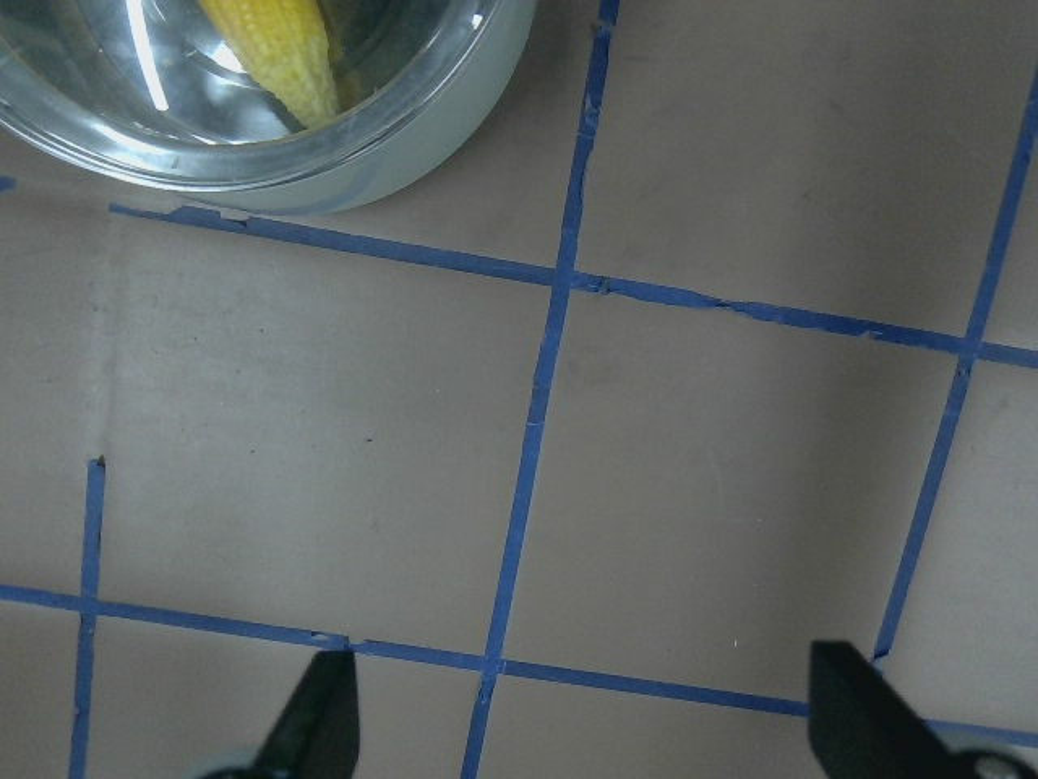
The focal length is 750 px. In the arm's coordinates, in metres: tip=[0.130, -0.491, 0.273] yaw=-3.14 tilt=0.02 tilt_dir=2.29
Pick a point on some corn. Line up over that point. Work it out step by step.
Corn: pixel (276, 36)
Where the gripper would land: (537, 429)
Gap right in the picture ≈ -0.106 m
Gap up in the picture ≈ 0.182 m
Picture right, in the arm's axes = (cos(yaw), sin(yaw)) = (cos(-3.14), sin(-3.14)) = (-1.000, -0.002)
Picture up, in the arm's axes = (-sin(yaw), cos(yaw)) = (0.002, -1.000)
Move = gap right * picture right + gap up * picture up = -0.106 * (-1.000, -0.002) + 0.182 * (0.002, -1.000) = (0.106, -0.182) m
Target = tip + move = (0.130, -0.491) + (0.106, -0.182) = (0.236, -0.673) m
Distance to move = sqrt(0.106^2 + (-0.182)^2) = 0.211 m
Lined up to begin with (within 0.02 m)? 0.211 >= 0.02, so no
